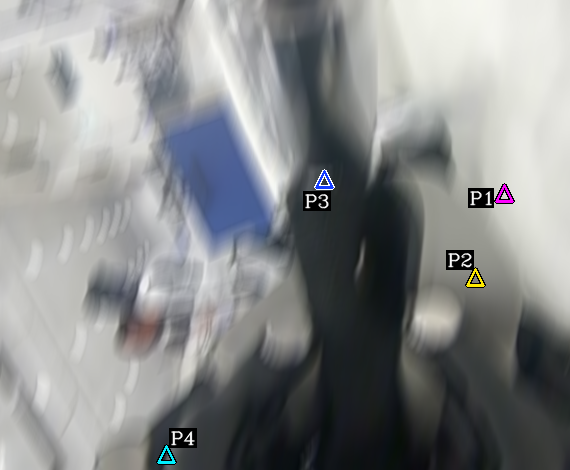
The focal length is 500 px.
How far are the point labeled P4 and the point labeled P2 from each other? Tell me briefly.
6.2 cm or so.
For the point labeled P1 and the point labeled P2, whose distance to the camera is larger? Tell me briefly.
The point labeled P1, I'd say.
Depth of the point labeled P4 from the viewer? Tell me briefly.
It's about 8.0 cm away.
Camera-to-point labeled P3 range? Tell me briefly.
I'd say 9.5 cm.
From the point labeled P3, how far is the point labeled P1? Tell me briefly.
Around 9.0 cm.
